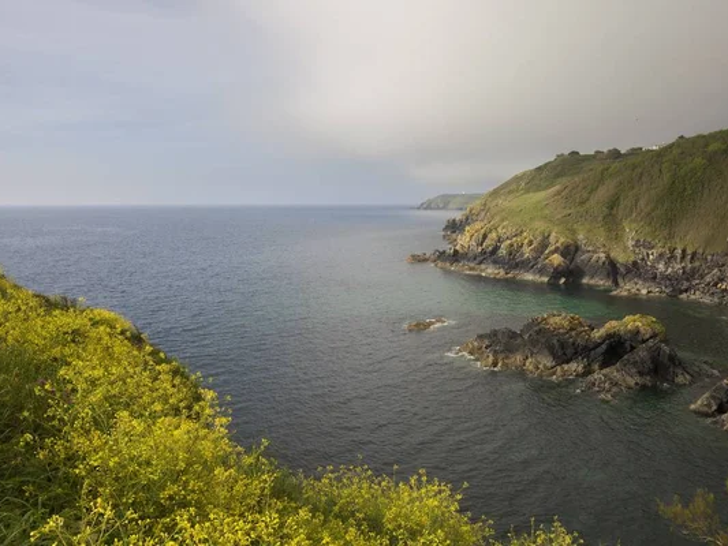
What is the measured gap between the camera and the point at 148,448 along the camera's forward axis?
37.5 ft

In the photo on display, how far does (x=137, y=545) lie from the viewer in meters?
9.43

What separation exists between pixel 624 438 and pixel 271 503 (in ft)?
138

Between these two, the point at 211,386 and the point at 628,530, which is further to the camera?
the point at 211,386

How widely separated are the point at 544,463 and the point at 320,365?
3142 cm

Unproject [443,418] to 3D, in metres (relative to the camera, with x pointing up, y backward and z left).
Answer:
(-15.46, -48.64, -8.42)

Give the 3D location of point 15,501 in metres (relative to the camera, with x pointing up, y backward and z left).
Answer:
(-4.88, -10.03, 7.40)

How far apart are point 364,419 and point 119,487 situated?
39468 millimetres

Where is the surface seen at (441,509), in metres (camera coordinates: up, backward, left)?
(-9.45, -18.27, -3.11)

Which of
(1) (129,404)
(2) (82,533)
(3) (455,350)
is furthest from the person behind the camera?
(3) (455,350)

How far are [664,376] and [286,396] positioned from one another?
150 feet

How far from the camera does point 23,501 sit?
32.2 feet

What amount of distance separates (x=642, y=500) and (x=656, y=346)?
2709 cm

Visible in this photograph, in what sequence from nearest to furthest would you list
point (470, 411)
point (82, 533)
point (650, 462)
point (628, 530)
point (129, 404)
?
point (82, 533)
point (129, 404)
point (628, 530)
point (650, 462)
point (470, 411)

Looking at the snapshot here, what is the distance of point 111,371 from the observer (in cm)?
1625

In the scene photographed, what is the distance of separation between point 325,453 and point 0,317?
30.4 m

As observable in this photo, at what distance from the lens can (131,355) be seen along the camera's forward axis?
19.6m

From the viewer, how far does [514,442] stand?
144 ft

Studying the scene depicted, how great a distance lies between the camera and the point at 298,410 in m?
50.1

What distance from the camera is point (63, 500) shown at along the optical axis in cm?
1053

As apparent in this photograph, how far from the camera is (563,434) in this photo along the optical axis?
147 feet

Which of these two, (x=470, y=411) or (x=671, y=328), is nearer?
(x=470, y=411)

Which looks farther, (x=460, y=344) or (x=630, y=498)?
(x=460, y=344)
